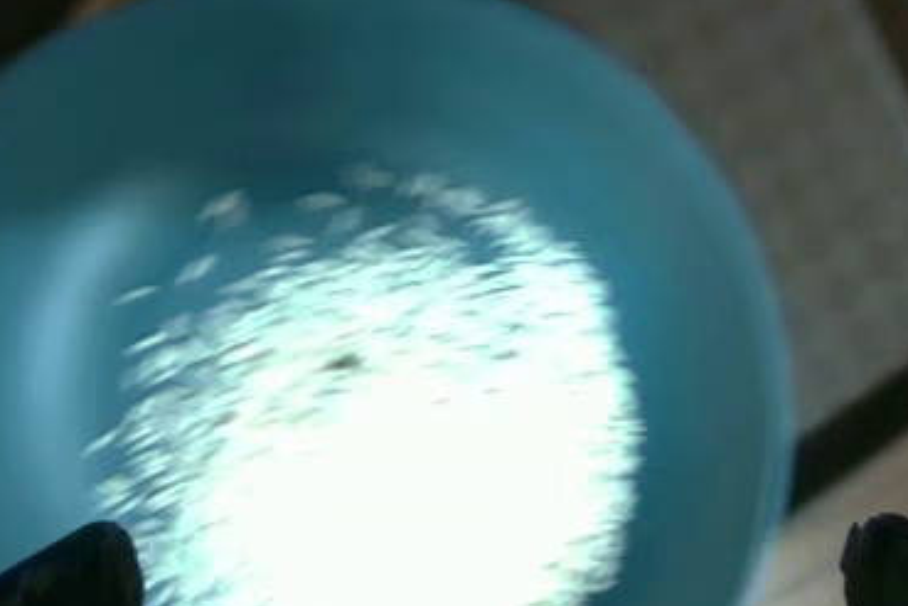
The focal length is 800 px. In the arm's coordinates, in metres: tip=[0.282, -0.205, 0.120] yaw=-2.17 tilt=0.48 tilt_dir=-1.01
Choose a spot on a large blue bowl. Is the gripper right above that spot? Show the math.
Large blue bowl: at (274, 75)
Where the gripper would land: (397, 394)
Gap right in the picture ≈ -0.032 m
Gap up in the picture ≈ 0.080 m
Picture right, in the arm's axes = (cos(yaw), sin(yaw)) = (cos(-2.17), sin(-2.17)) = (-0.564, -0.826)
Picture up, in the arm's axes = (-sin(yaw), cos(yaw)) = (0.826, -0.564)
Move = gap right · picture right + gap up · picture up = -0.032 · (-0.564, -0.826) + 0.080 · (0.826, -0.564) = (0.084, -0.019) m
Target = tip + move = (0.282, -0.205) + (0.084, -0.019) = (0.366, -0.224) m
Length of the move = √(0.084² + (-0.019)²) = 0.086 m
Lined up (within 0.02 m)? 0.086 ≥ 0.02, so no
